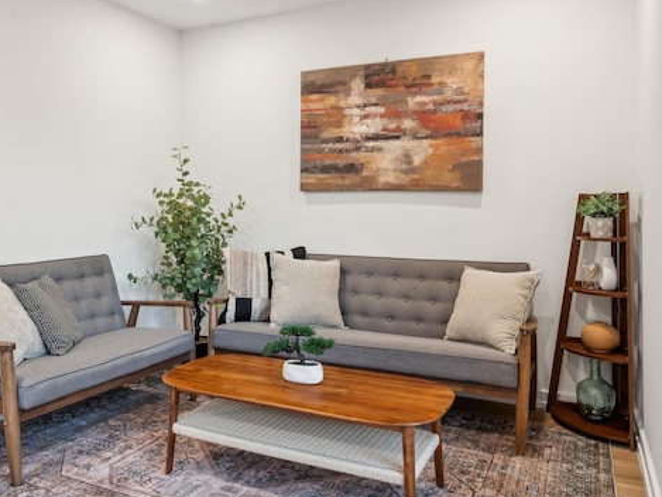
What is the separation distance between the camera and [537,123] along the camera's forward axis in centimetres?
354

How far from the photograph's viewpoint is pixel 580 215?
3.32 meters

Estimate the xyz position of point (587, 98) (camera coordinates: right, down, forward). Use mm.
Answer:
(1549, -914, 3439)

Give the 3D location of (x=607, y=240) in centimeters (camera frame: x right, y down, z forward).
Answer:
(148, -5, 310)

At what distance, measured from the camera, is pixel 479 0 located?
362 cm

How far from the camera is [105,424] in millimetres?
3128

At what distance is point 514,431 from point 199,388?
1.81 m

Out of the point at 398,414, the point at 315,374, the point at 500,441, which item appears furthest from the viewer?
the point at 500,441

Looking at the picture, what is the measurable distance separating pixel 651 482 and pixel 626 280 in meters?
1.11

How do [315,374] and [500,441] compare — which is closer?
[315,374]

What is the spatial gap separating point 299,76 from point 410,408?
281 cm

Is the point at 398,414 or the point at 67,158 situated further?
the point at 67,158

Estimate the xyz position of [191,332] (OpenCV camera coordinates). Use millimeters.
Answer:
(-919, 550, 3577)

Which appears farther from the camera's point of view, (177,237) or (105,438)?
(177,237)

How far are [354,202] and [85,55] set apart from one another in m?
2.17

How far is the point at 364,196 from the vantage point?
13.2ft

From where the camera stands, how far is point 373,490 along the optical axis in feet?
8.04

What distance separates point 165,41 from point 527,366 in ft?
12.0

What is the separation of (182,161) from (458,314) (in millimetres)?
2432

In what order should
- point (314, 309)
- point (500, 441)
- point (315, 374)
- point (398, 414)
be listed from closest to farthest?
1. point (398, 414)
2. point (315, 374)
3. point (500, 441)
4. point (314, 309)

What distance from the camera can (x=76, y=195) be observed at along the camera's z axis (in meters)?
3.67

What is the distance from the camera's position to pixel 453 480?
2572 millimetres

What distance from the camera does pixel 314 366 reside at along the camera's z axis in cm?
254
